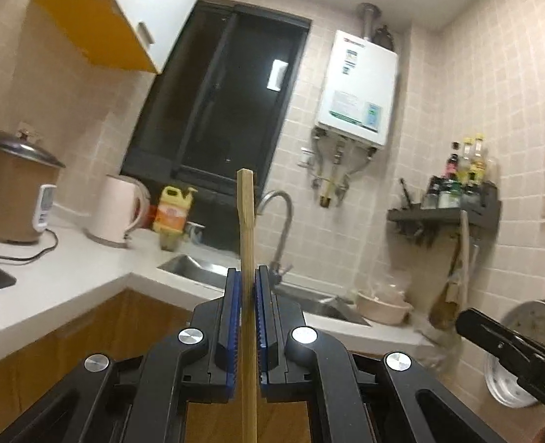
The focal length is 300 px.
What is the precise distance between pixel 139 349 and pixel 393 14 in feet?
6.477

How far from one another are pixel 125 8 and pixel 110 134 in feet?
2.021

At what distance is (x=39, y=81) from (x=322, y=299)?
141.0 cm

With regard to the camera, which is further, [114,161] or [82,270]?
[114,161]

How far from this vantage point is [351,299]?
50.65 inches

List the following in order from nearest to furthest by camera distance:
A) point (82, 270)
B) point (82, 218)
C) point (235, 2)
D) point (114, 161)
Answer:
point (82, 270) < point (82, 218) < point (114, 161) < point (235, 2)

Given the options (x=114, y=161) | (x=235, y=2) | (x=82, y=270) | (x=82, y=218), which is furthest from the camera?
(x=235, y=2)

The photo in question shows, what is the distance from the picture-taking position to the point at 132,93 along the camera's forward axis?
1191mm

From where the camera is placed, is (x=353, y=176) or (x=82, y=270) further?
(x=353, y=176)

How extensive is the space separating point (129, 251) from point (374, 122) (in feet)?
3.852

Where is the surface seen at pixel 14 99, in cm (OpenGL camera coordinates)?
(-84.9, 39.5, -66.5)

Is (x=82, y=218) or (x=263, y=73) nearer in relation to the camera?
(x=82, y=218)

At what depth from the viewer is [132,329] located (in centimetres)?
76.9

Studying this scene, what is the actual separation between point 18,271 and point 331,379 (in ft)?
2.021

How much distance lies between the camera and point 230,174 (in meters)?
1.435

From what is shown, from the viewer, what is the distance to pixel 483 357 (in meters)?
0.651

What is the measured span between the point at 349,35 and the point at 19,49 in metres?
1.444

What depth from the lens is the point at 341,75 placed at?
1.280 metres

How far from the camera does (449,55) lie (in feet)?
3.945

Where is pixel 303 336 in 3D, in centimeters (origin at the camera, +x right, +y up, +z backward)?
(1.0, -3.4, -8.4)

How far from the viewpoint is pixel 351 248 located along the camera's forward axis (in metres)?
1.424

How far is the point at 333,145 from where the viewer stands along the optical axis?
4.506 feet

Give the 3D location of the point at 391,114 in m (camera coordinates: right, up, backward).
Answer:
(0.623, 0.538, -1.402)
